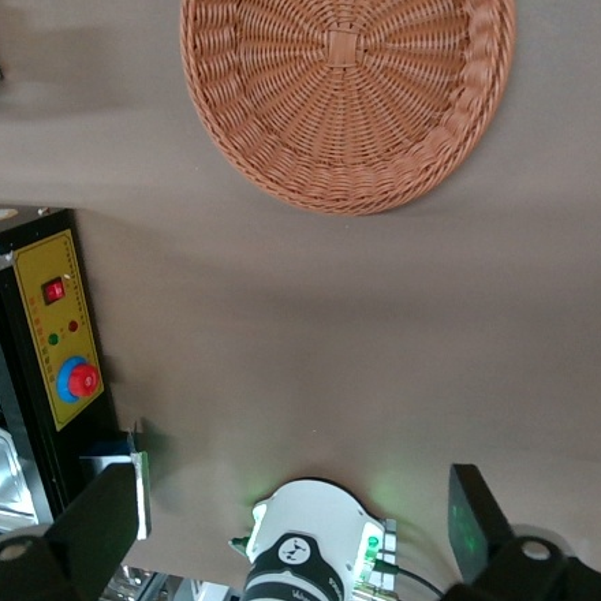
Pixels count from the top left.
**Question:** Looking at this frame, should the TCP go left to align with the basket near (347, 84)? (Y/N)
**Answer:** N

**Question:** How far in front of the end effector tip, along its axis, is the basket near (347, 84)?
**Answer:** About 37.9 centimetres.

